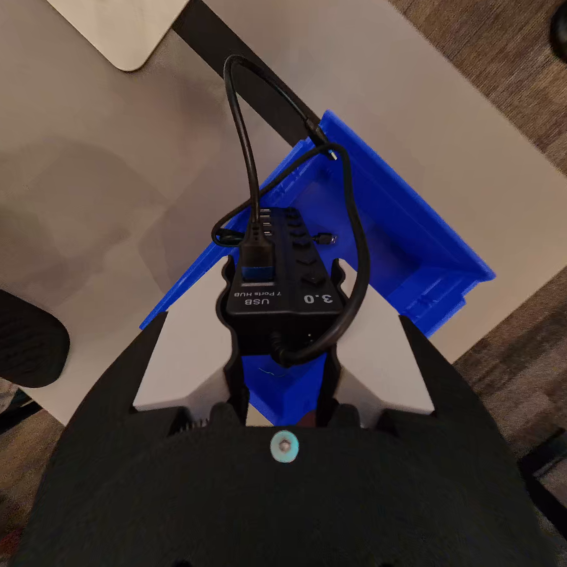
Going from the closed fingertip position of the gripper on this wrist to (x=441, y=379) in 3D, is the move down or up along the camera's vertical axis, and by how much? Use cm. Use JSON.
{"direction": "down", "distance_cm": 4.2}

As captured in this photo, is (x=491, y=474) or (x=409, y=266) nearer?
(x=491, y=474)

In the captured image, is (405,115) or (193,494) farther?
(405,115)

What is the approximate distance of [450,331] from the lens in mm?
324

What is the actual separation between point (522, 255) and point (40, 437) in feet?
7.182

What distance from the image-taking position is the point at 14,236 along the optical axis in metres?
0.355

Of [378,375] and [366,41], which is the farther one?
[366,41]

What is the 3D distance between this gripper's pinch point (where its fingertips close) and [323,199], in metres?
0.192

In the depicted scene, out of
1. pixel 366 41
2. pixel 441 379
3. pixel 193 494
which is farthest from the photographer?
pixel 366 41

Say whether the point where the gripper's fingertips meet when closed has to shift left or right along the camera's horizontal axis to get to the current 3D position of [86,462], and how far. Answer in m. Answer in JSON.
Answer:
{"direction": "left", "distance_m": 0.042}

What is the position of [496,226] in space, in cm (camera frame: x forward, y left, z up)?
(30.0, -26.9, 7.3)

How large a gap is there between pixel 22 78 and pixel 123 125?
0.152 metres

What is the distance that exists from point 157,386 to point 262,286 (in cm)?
5.1

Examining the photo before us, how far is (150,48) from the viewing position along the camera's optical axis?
0.984ft

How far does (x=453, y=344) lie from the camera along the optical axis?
326 mm

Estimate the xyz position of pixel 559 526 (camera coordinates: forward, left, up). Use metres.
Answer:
(0.877, -1.016, -0.897)

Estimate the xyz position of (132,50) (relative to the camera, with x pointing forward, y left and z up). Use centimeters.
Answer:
(30.2, 19.2, 29.6)

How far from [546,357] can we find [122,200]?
1583mm

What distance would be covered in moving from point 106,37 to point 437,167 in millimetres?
448

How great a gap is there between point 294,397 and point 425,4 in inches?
55.37

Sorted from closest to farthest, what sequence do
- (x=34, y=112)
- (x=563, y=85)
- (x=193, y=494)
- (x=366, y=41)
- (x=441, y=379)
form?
(x=193, y=494) → (x=441, y=379) → (x=366, y=41) → (x=34, y=112) → (x=563, y=85)

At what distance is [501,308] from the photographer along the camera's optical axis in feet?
1.032

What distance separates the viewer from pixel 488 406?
3.532 feet

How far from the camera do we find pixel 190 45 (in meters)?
0.300

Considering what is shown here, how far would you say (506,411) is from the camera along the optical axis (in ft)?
3.519

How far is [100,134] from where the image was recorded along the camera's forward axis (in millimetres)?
324

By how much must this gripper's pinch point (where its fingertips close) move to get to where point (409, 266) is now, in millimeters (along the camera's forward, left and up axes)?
(162, -166, 8)
